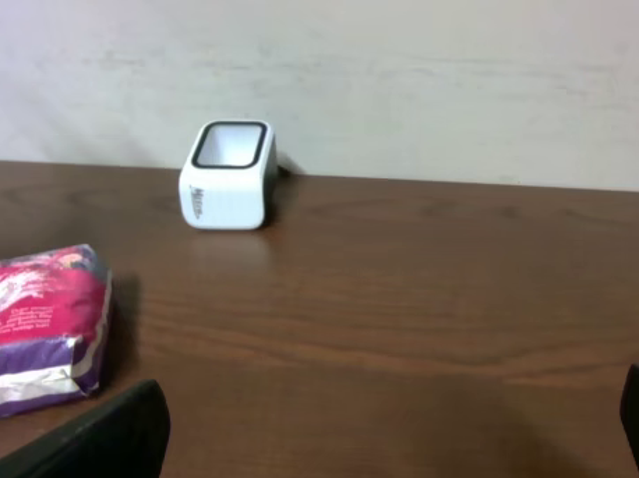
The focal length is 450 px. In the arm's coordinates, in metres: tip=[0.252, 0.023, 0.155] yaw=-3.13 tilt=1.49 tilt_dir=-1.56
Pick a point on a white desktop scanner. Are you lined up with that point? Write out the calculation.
White desktop scanner: pixel (228, 174)
Where the gripper would land if lowered vertically: below the picture
Offset right in the picture ~ -0.160 m
Offset up in the picture ~ 0.374 m
Picture right, in the arm's axes = (cos(yaw), sin(yaw)) = (cos(-3.13), sin(-3.13)) = (-1.000, -0.012)
Picture up, in the arm's axes = (-sin(yaw), cos(yaw)) = (0.012, -1.000)
Move = offset right * picture right + offset up * picture up = -0.160 * (-1.000, -0.012) + 0.374 * (0.012, -1.000) = (0.164, -0.372) m
Goal = tip + move = (0.252, 0.023) + (0.164, -0.372) = (0.416, -0.349) m
Length of the move = sqrt(0.164**2 + (-0.372)**2) = 0.407 m
Lined up (within 0.02 m)? 0.407 >= 0.02, so no
